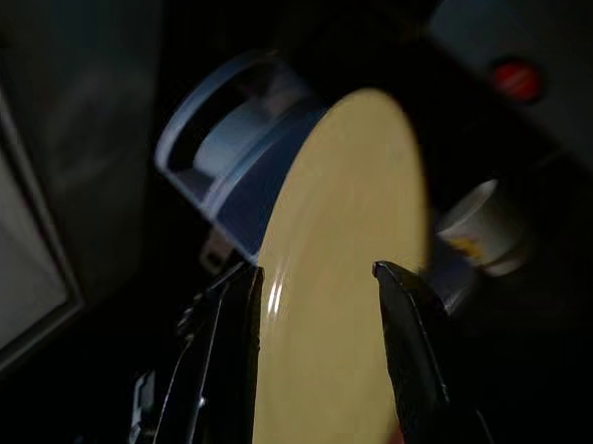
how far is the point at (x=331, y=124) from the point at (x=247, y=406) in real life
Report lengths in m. 0.191
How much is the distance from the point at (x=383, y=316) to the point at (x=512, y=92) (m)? 0.282
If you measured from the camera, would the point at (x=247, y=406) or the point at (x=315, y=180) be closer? point at (x=247, y=406)
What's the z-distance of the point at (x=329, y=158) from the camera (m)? 0.248
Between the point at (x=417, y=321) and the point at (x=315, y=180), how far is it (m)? 0.190
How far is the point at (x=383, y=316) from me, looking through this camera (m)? 0.099
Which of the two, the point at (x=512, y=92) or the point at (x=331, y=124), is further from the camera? point at (x=512, y=92)
